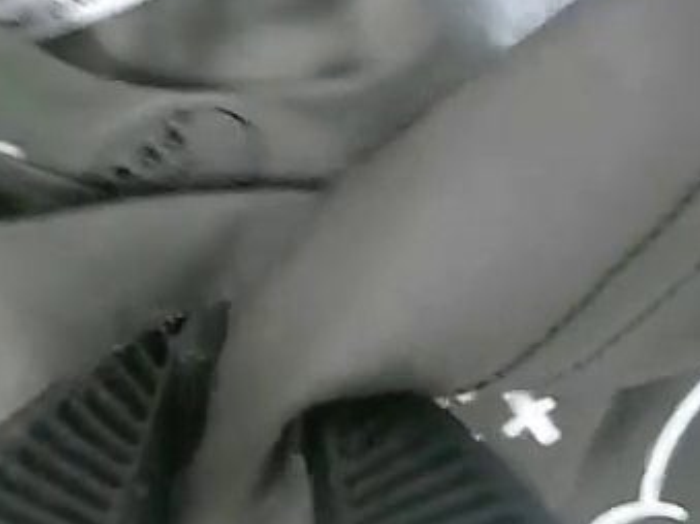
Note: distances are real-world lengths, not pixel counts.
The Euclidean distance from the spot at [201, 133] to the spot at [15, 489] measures 62 millimeters.
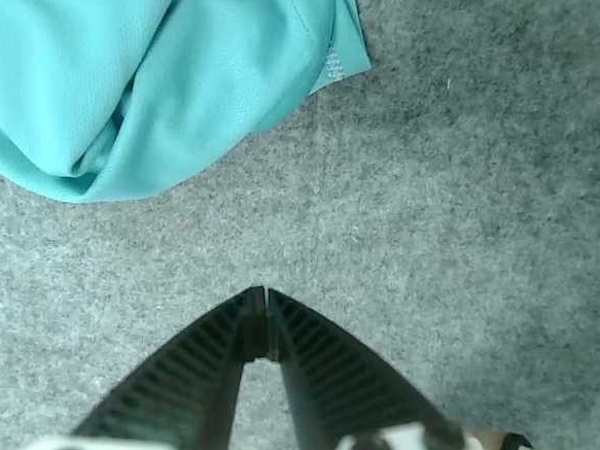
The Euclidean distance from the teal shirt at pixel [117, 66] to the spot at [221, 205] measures 82 millimeters.
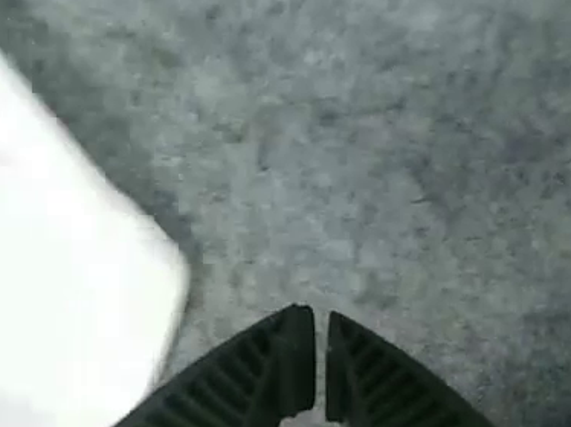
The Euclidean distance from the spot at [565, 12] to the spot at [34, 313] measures 158 millimeters.
